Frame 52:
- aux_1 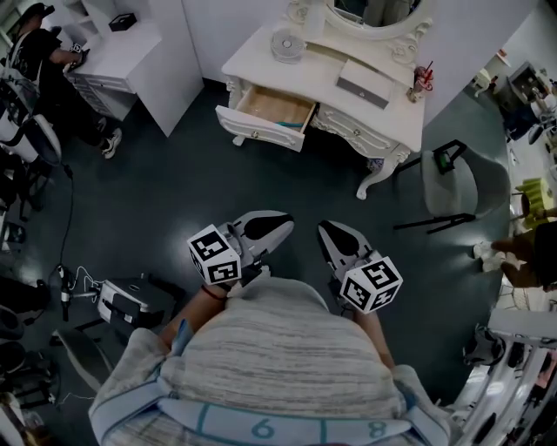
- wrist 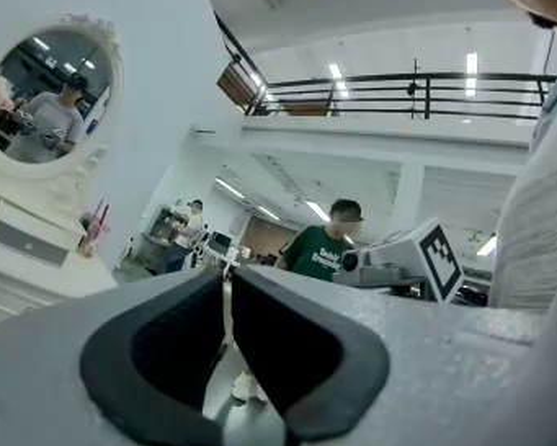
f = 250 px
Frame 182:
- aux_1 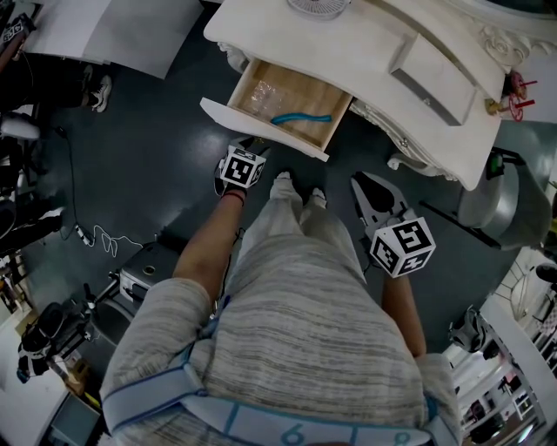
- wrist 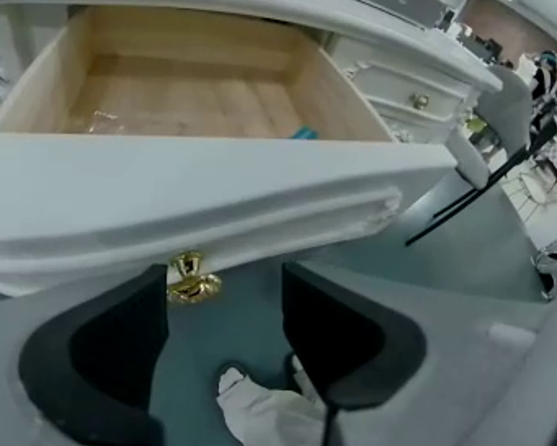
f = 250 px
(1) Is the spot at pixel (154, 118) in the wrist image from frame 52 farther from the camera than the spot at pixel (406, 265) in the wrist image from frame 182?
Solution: no
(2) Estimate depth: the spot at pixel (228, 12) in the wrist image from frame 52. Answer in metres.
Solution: 4.093 m
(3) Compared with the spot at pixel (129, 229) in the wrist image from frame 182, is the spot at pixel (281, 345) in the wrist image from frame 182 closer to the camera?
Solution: no
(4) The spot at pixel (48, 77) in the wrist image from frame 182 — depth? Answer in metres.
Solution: 0.128 m
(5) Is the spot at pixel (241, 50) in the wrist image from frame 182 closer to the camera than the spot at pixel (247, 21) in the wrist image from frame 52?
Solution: yes
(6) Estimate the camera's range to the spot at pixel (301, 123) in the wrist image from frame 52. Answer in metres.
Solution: 3.163 m
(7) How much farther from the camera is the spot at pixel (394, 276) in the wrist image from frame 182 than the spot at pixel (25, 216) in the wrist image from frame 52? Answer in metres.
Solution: 0.544 m
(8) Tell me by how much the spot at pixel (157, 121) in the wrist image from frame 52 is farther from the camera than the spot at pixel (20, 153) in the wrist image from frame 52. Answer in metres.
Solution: 0.425 m
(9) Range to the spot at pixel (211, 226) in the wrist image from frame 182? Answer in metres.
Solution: 0.113 m
